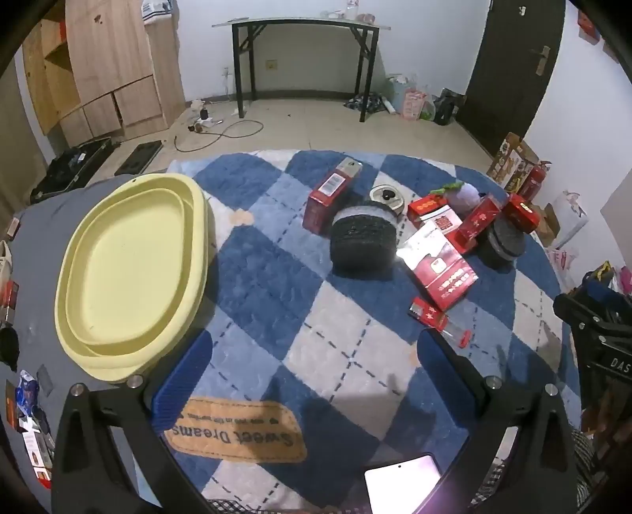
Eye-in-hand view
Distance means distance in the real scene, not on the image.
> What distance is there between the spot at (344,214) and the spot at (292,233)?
Roughly 74 millimetres.
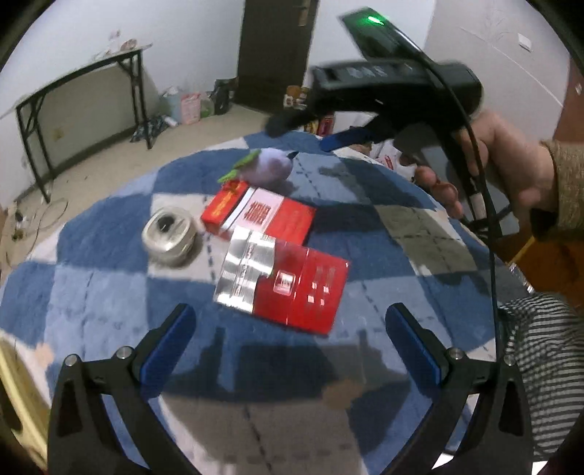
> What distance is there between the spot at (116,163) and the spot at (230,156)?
Roughly 1272 millimetres.
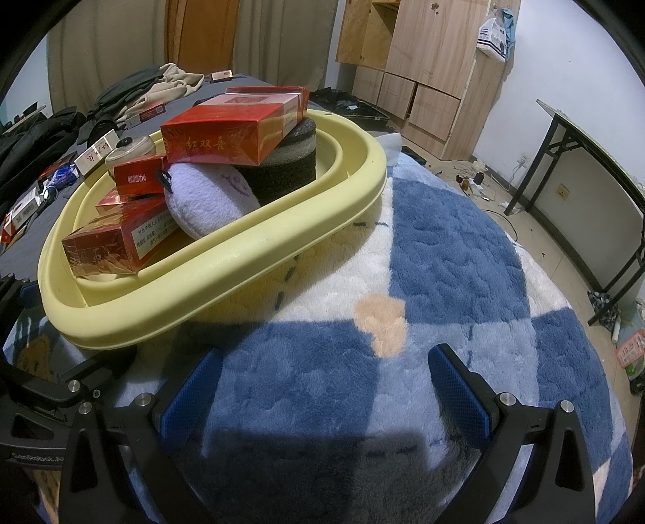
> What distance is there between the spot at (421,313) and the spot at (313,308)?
Roughly 58 millimetres.
